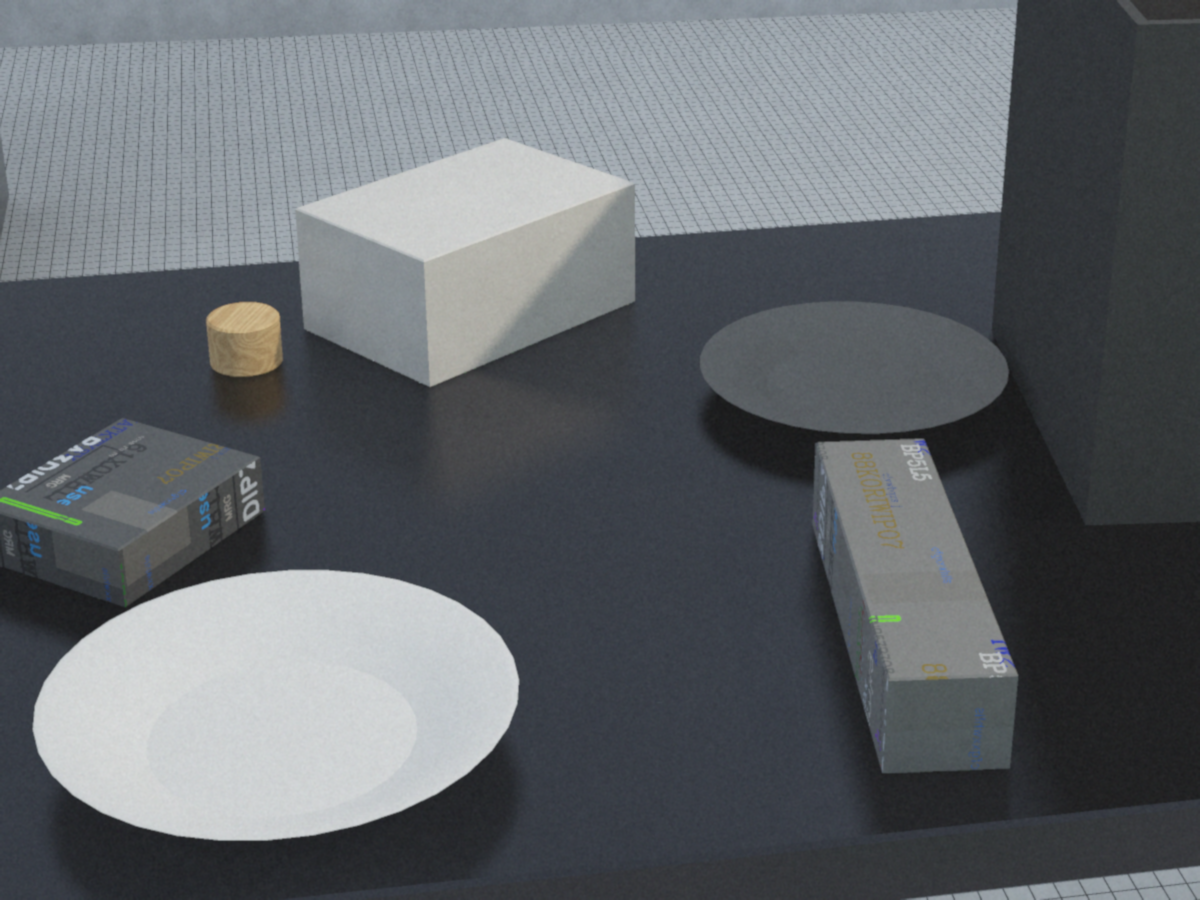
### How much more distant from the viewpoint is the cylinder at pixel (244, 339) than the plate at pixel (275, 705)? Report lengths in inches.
9.8 in

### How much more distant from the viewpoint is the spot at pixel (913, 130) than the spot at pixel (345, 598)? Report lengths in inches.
104.3 in

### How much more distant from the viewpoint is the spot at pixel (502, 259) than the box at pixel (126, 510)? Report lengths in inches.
6.7 in

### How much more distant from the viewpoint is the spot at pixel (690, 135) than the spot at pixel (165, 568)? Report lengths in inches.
102.1 in

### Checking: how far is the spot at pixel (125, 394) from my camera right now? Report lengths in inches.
42.8 in

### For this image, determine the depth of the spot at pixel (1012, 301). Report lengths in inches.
43.1 in

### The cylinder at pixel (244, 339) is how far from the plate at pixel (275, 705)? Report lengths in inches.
11.6 in

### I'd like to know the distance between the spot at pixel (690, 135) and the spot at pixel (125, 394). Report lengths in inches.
98.7 in

